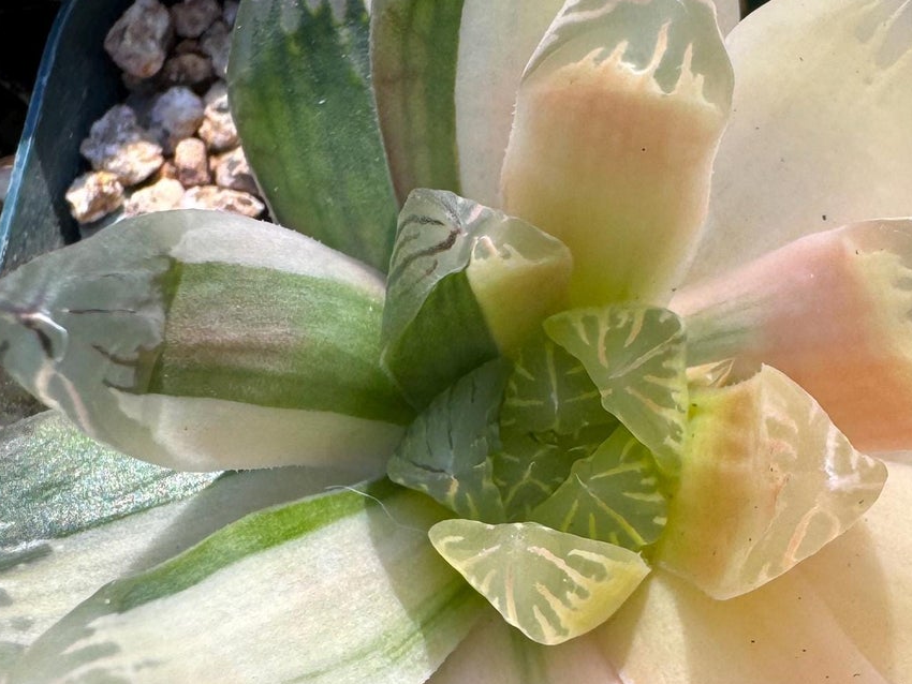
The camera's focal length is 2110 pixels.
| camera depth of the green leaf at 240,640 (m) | 0.144 |
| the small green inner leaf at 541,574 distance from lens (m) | 0.145 |
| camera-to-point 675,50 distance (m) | 0.143 |
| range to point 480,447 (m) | 0.155 |
